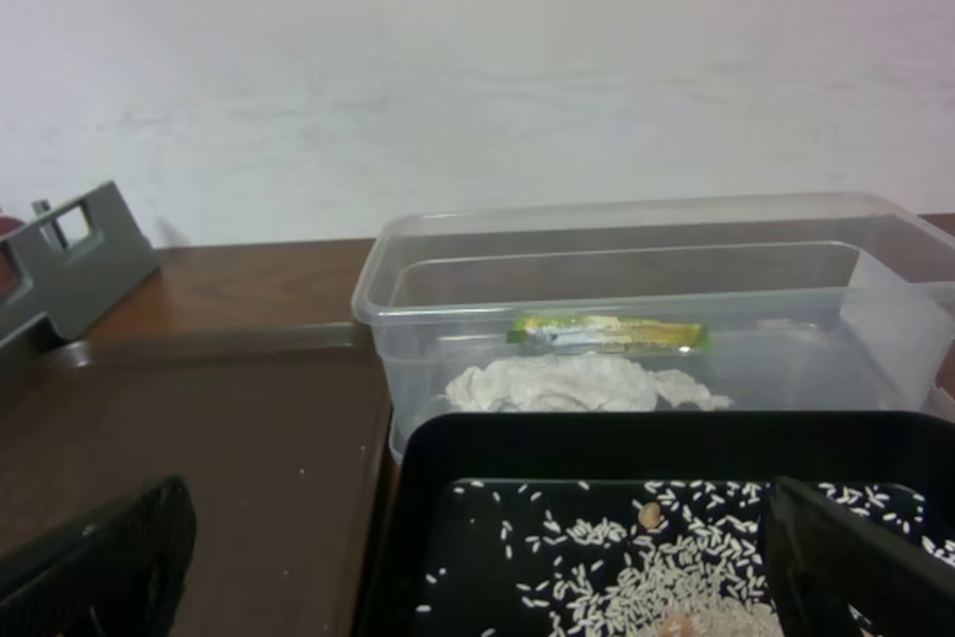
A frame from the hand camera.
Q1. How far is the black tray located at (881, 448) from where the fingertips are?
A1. 28.6 centimetres

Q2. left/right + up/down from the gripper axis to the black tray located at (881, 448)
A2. 20.7 centimetres to the right; 10.9 centimetres down

